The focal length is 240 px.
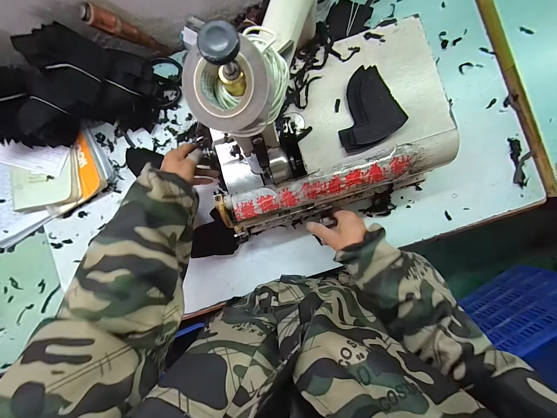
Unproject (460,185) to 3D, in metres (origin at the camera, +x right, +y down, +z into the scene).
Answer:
(0.365, -0.048, 0.487)

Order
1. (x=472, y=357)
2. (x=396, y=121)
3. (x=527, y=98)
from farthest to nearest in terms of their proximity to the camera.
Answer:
(x=527, y=98)
(x=396, y=121)
(x=472, y=357)

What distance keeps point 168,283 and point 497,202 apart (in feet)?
2.020

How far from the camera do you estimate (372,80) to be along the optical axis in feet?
1.121

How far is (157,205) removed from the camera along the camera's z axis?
333 mm

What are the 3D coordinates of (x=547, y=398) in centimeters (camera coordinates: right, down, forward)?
(24.7, 17.4, 22.4)

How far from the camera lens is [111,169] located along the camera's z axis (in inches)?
20.41

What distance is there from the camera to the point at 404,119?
336 millimetres

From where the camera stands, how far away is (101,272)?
0.287m

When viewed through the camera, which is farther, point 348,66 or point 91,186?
point 91,186

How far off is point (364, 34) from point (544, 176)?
45.4 cm

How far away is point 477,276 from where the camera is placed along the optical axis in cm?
118.2

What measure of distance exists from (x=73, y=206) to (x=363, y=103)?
596 mm

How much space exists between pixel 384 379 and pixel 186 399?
159mm

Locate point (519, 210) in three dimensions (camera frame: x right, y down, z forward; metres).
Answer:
(0.483, 0.003, 0.488)

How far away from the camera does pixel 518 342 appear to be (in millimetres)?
888

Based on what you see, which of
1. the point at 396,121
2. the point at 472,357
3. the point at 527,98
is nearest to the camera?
the point at 472,357

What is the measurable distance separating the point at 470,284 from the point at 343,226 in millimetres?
1193

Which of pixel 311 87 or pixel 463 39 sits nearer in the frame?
pixel 311 87

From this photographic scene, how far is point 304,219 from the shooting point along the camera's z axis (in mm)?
501

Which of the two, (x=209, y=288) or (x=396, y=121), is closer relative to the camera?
(x=396, y=121)

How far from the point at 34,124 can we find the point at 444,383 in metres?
0.691

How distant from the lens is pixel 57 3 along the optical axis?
1.240 feet
